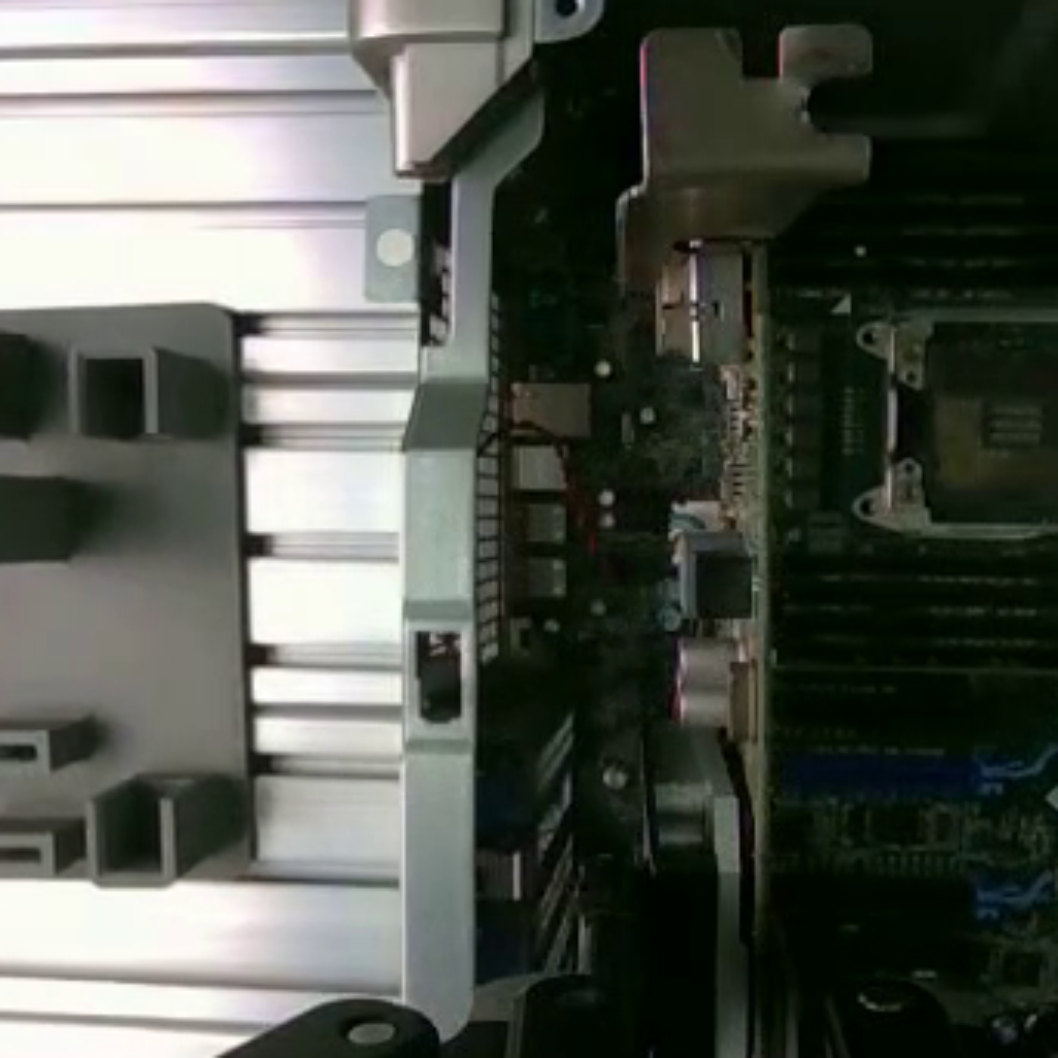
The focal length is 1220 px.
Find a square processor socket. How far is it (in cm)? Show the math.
Location: (1006, 406)
Opposite edges: (997, 530), (1001, 317)
Apparent size = √((1001 − 997)² + (530 − 317)²) = 213 px
Actual size ≈ 7.0 cm
Depth = focal length × actual size / apparent size = 1220 × 7.0 / 213 = 40.1 cm
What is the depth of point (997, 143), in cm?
39.7
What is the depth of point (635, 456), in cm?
41.2
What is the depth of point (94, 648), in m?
0.443
